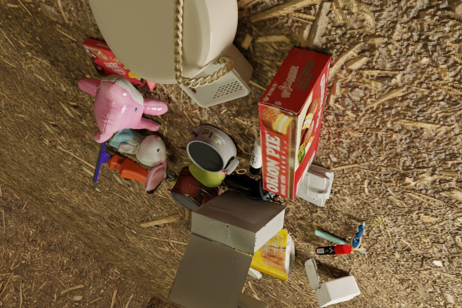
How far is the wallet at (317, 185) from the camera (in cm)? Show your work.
Edges: (323, 167), (309, 202)
Actual size across the line of sight ~ 7.4 cm
Size in pixels = sqrt((323 - 309)**2 + (202 - 167)**2) = 38 px
Focal length ~ 430 px
Depth = focal length * actual size / size in pixels = 430 * 7.4 / 38 = 83.7 cm
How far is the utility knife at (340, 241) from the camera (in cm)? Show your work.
Edges: (314, 231), (367, 253)
Actual size across the line of sight ~ 13.5 cm
Size in pixels = sqrt((367 - 314)**2 + (253 - 231)**2) = 57 px
Depth = focal length * actual size / size in pixels = 430 * 13.5 / 57 = 101.8 cm
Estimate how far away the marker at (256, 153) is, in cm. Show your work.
Edges: (259, 137), (255, 174)
Actual size across the line of sight ~ 7.6 cm
Size in pixels = sqrt((259 - 255)**2 + (174 - 137)**2) = 37 px
Depth = focal length * actual size / size in pixels = 430 * 7.6 / 37 = 88.3 cm
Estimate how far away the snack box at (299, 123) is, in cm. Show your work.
Edges: (299, 48), (277, 195)
Actual size across the line of sight ~ 22.7 cm
Size in pixels = sqrt((299 - 277)**2 + (195 - 48)**2) = 149 px
Depth = focal length * actual size / size in pixels = 430 * 22.7 / 149 = 65.5 cm
